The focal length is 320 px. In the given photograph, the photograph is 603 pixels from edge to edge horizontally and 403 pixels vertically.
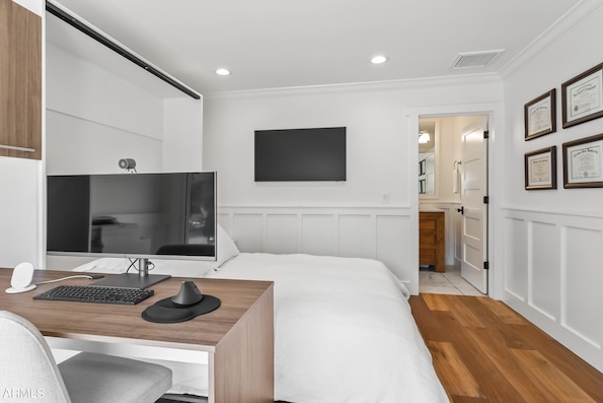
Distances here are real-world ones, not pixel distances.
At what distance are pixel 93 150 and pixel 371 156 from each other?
2738mm

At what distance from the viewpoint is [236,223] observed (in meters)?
3.93

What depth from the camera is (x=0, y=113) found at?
1371 mm

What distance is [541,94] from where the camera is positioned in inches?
106

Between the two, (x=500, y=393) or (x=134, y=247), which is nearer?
(x=134, y=247)

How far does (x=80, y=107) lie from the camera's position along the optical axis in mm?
2216

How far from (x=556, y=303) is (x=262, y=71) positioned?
328cm

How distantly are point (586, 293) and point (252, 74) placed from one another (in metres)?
3.35

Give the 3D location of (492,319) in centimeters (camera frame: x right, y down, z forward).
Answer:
(173, 107, 292)

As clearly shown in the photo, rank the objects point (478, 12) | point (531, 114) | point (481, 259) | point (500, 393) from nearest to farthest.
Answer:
point (500, 393) → point (478, 12) → point (531, 114) → point (481, 259)

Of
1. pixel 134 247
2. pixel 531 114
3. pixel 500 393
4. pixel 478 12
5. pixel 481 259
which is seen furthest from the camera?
pixel 481 259

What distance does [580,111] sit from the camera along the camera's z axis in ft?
7.31

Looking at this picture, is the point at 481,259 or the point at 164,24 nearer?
the point at 164,24

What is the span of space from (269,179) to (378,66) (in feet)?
5.68

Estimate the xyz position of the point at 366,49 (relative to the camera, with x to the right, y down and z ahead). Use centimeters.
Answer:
(57, -134, 276)

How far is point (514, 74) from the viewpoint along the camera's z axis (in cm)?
316

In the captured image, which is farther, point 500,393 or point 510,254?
point 510,254

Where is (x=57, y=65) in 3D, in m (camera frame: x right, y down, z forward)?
(-1.62, -0.90, 2.04)

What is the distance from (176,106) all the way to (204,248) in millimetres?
2325

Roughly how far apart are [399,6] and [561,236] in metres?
2.07

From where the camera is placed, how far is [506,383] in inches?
76.0

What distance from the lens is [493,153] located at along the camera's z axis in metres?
3.45

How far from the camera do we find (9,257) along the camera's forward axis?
162cm
